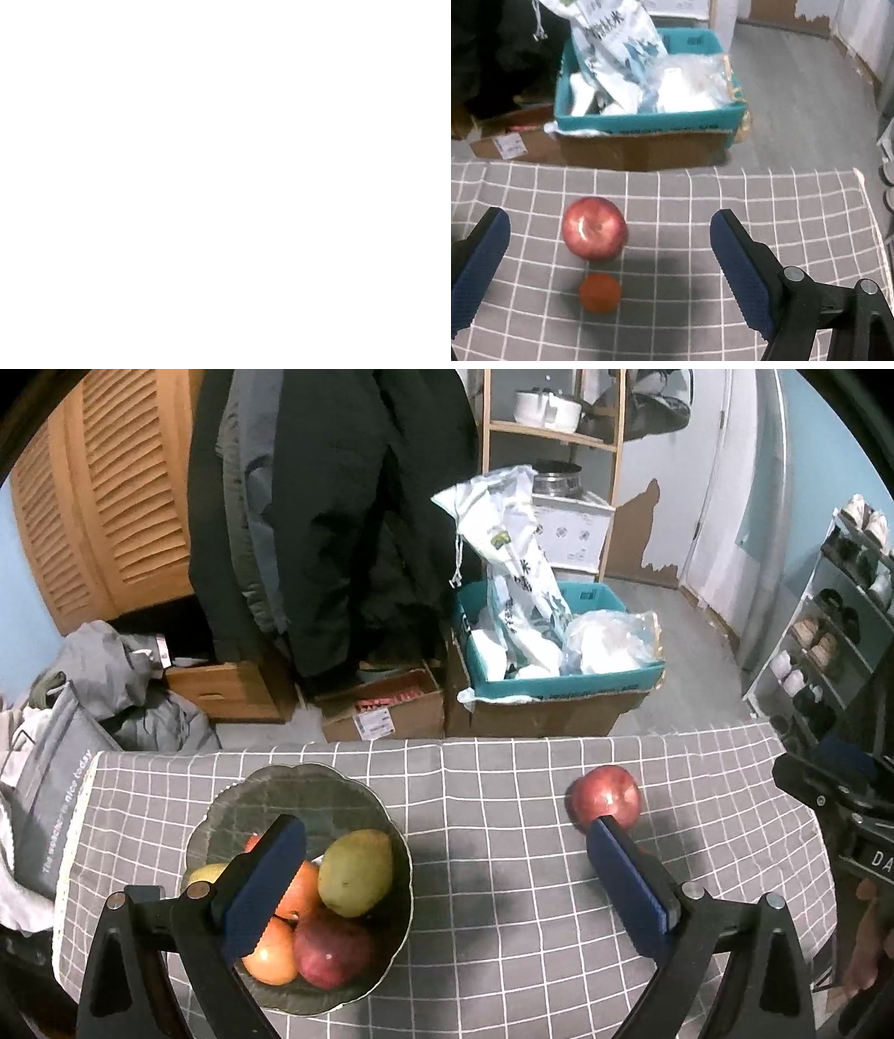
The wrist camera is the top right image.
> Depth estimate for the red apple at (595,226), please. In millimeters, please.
The depth is 298 millimeters.
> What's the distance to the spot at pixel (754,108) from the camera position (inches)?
Somewhere near 42.1 inches.
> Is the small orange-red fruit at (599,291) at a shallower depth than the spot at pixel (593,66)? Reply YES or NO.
YES
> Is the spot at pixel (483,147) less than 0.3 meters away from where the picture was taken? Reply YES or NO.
NO
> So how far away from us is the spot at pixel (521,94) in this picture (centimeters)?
Somewhere near 80.5 centimeters.
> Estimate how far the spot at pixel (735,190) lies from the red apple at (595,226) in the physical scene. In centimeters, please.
My estimate is 19.1 centimeters.
